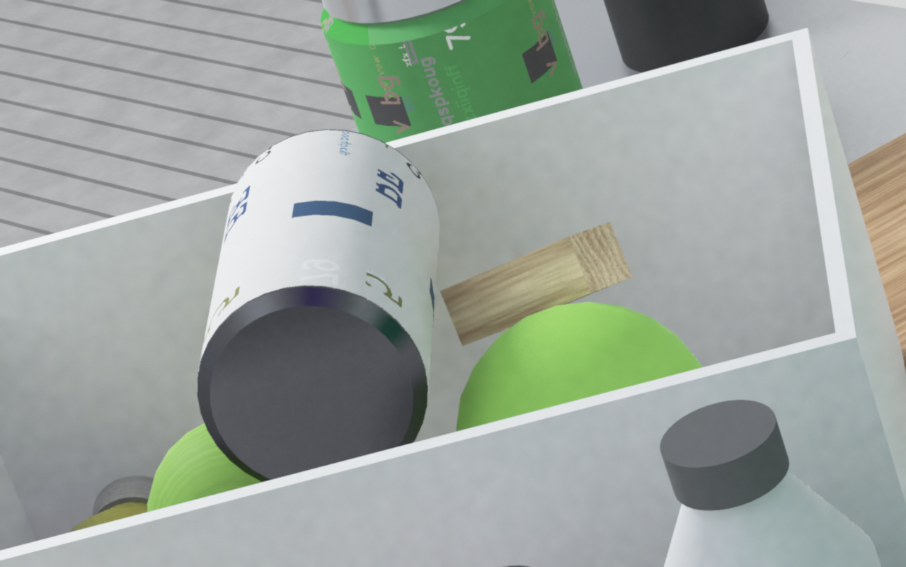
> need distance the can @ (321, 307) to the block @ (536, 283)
Approximately 85 millimeters.
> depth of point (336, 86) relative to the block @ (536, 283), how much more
Approximately 2784 millimeters.
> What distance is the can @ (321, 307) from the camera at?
Approximately 1117 millimeters.
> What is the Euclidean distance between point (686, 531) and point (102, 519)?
Approximately 301 millimeters.
